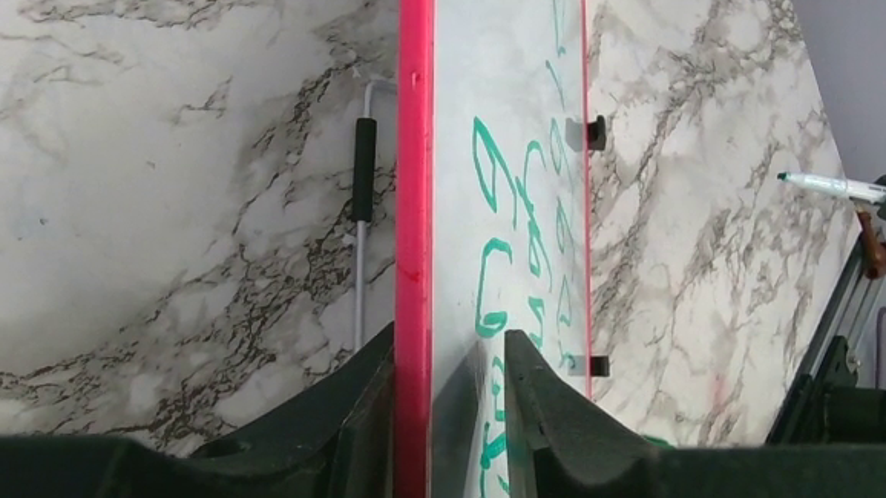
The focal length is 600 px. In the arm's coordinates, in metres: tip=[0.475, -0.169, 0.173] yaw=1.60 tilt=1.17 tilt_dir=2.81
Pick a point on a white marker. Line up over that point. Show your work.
White marker: at (834, 186)
Where the gripper would land: (453, 344)
Error right in the picture ≈ 0.220 m
Error up in the picture ≈ 0.082 m
Picture right, in the arm's axes = (cos(yaw), sin(yaw)) = (cos(1.60), sin(1.60)) = (-0.029, 1.000)
Picture up, in the arm's axes = (-sin(yaw), cos(yaw)) = (-1.000, -0.029)
Move = error right × picture right + error up × picture up = 0.220 × (-0.029, 1.000) + 0.082 × (-1.000, -0.029) = (-0.088, 0.218) m
Goal = tip + move = (0.475, -0.169) + (-0.088, 0.218) = (0.387, 0.049) m
Distance to move = √((-0.088)² + 0.218²) = 0.235 m
Lined up already (within 0.02 m)? 0.235 ≥ 0.02, so no
